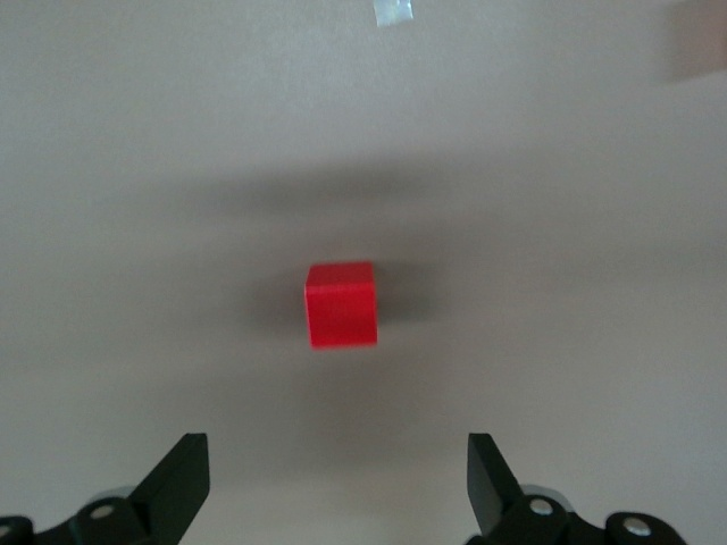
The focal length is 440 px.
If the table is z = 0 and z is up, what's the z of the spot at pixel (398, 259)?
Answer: 0.0 cm
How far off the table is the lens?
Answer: 32.6 cm
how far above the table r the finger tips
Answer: 19.4 cm
